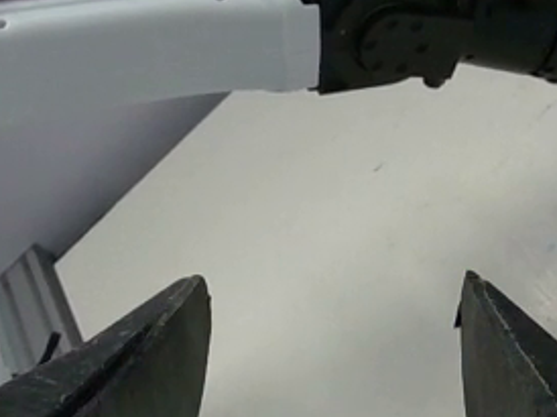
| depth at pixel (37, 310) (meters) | 0.826 |
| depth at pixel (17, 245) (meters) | 0.881 |
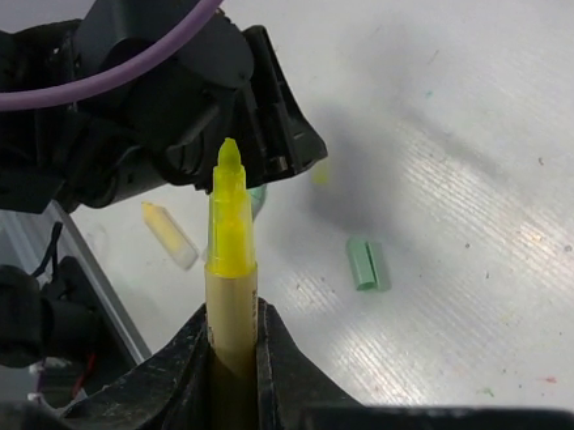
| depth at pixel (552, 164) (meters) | 0.366 |
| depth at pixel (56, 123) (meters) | 0.231 |
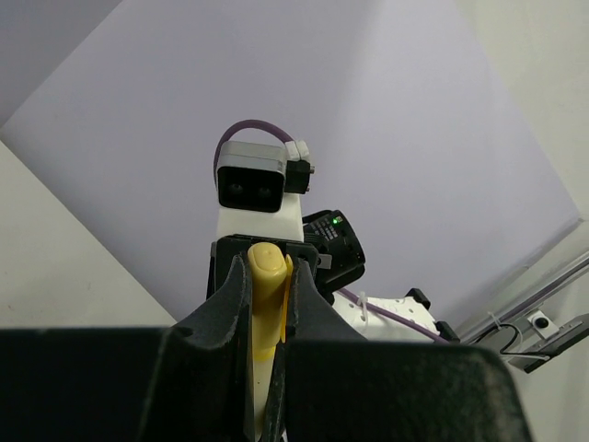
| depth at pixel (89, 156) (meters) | 0.763 |
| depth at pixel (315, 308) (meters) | 0.092 |
